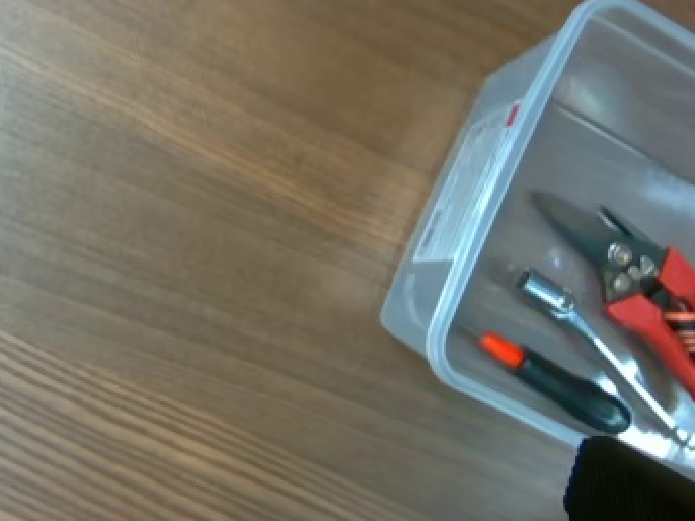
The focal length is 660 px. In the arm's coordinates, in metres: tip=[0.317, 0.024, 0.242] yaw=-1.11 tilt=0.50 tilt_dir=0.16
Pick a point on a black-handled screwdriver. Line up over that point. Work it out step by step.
Black-handled screwdriver: pixel (572, 392)
Going straight down, the gripper lands at: (186, 307)
Gap right in the picture ≈ 0.212 m
Gap up in the picture ≈ -0.047 m
Picture right, in the arm's axes = (cos(yaw), sin(yaw)) = (cos(-1.11), sin(-1.11)) = (0.445, -0.896)
Picture up, in the arm's axes = (-sin(yaw), cos(yaw)) = (0.896, 0.445)
Move = gap right × picture right + gap up × picture up = 0.212 × (0.445, -0.896) + (-0.047) × (0.896, 0.445) = (0.052, -0.211) m
Target = tip + move = (0.317, 0.024) + (0.052, -0.211) = (0.369, -0.187) m
Distance to move = √(0.052² + (-0.211)²) = 0.217 m
Already lined up (within 0.02 m)? 0.217 ≥ 0.02, so no
